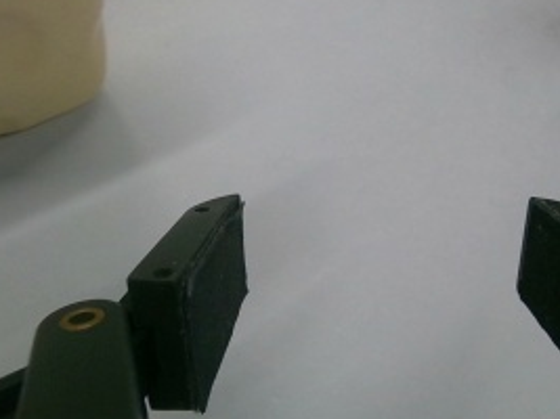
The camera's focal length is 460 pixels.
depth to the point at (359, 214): 20 cm.
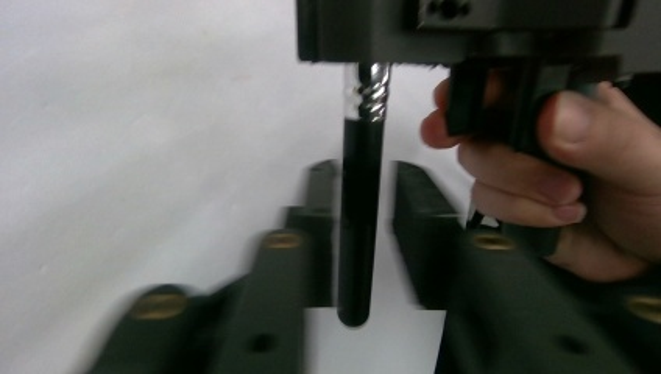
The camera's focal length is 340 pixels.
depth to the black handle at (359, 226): 9 cm.
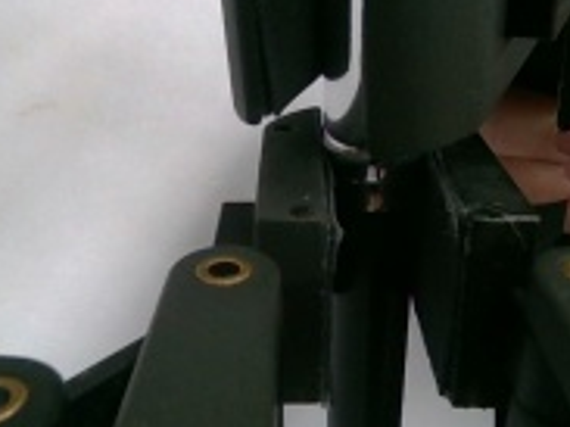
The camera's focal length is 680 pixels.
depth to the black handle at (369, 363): 10 cm.
